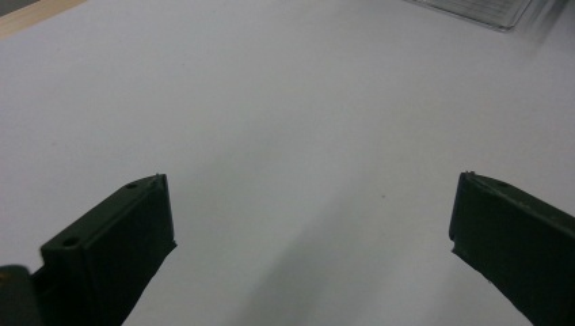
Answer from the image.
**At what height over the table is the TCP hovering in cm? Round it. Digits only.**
6

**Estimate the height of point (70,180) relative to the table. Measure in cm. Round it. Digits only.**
0

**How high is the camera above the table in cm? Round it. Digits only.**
16

